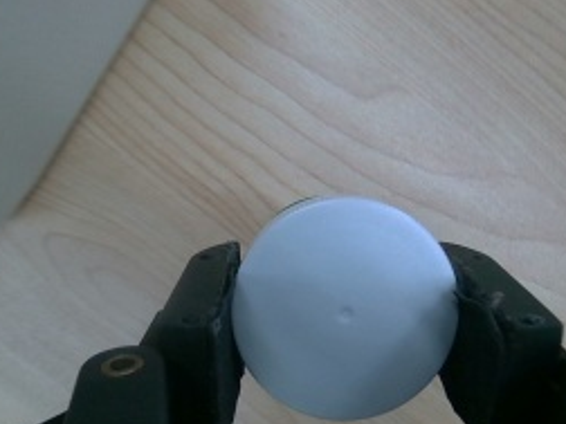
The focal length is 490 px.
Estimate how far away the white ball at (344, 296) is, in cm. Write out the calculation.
True size: about 3.9 cm
Edges: (344, 198), (344, 418)
Size in the image = 418 - 198 = 220 px
Depth = focal length * true size / size in the image = 490 * 3.9 / 220 = 8.7 cm
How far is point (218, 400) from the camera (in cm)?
7.5
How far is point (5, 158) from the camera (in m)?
0.156
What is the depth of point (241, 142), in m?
0.185
